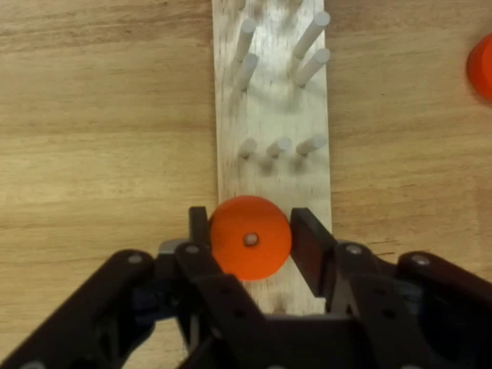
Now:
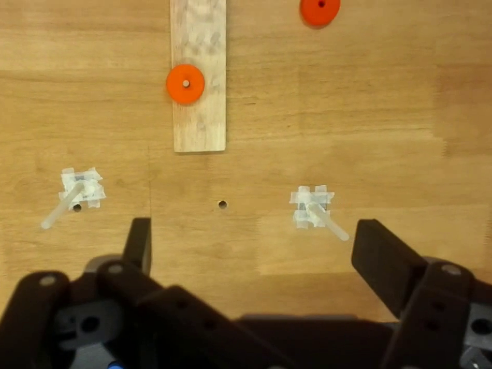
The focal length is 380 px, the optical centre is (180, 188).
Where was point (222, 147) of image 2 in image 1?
hidden
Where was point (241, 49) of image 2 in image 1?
[358, 153]
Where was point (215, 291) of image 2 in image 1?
out of view
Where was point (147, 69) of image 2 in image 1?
[178, 197]
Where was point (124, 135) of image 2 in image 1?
hidden
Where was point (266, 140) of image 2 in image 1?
hidden
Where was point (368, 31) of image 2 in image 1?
out of view
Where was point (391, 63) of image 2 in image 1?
out of view
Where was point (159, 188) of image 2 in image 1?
out of view
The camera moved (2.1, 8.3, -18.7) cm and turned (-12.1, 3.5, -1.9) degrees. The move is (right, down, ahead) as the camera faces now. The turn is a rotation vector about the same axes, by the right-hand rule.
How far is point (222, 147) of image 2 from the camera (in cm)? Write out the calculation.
In image 1: hidden, so can't triangulate
Estimated depth ≈ 39.6 cm
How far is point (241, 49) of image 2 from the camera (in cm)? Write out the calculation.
In image 1: (358, 153)
Lens distortion: small
With the camera's turn undone = (358, 153) rotated by (12.1, -3.5, 1.9) degrees = (339, 77)
Parallax in x = 339 - 241 = 98 px
Pixels from centre = 339 - 180 = 159 px
Depth = (focal length · move right - pixels from centre · move ahead) / parallax = (380 · 2.1 - 159 · (-18.7)) / 98 = (798 - (-2973.3)) / 98 = 3771.3 / 98 = 38.5 cm
